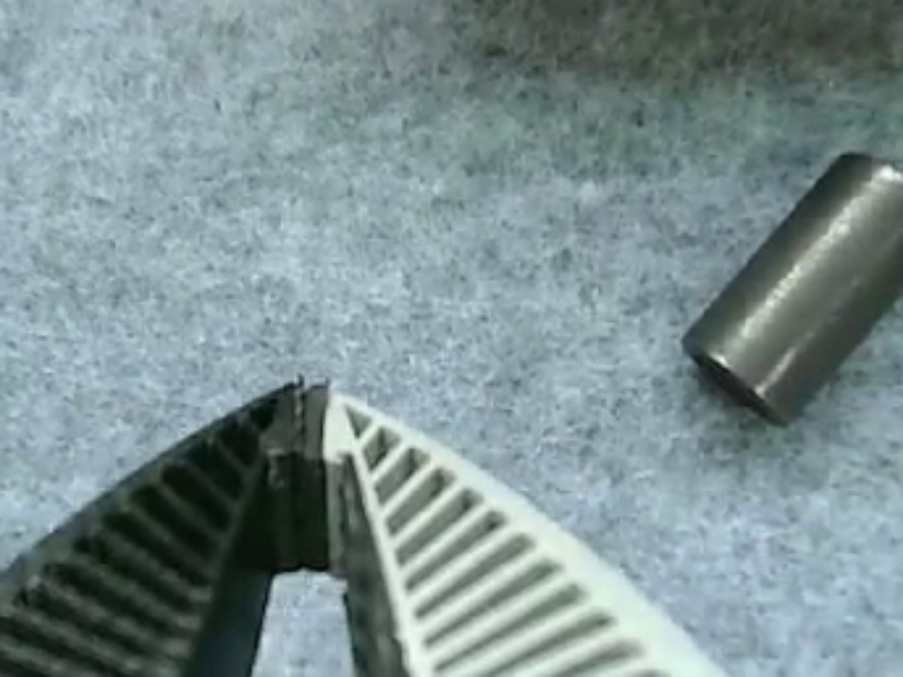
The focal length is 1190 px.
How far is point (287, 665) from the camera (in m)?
0.164
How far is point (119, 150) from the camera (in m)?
0.170
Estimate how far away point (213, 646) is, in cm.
9.8
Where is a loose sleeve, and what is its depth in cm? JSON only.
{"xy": [820, 284], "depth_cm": 15.1}
